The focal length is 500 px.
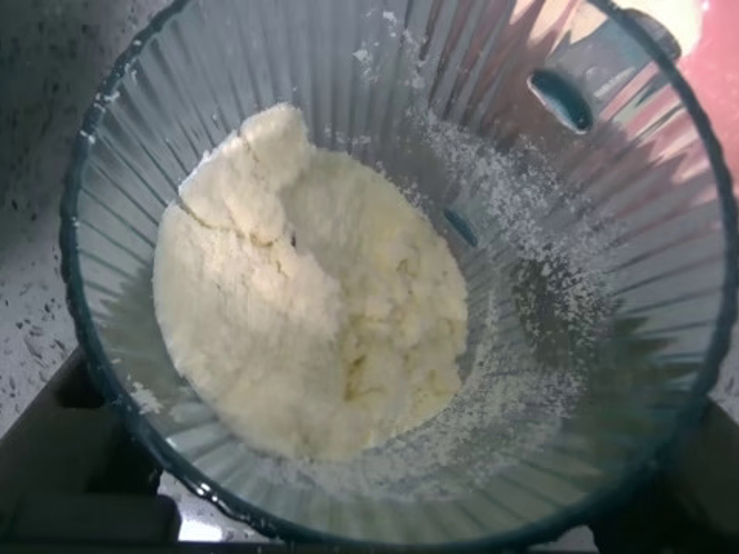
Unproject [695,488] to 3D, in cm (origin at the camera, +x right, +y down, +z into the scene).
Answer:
(4.5, 2.9, 7.3)

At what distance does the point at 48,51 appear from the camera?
17.2cm

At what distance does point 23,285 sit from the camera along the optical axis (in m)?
0.156

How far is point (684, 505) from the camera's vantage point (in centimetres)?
7.2

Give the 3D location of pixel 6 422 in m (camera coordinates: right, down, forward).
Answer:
(-0.117, 0.047, 0.148)

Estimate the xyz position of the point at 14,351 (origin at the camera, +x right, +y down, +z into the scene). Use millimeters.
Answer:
(-117, 25, 152)

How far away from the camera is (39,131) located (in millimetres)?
166

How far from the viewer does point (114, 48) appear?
0.178m

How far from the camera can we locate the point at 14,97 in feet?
0.546

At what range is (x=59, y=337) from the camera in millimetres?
156

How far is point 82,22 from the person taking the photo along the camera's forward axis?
17.7cm

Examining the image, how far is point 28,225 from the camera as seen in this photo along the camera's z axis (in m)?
0.160
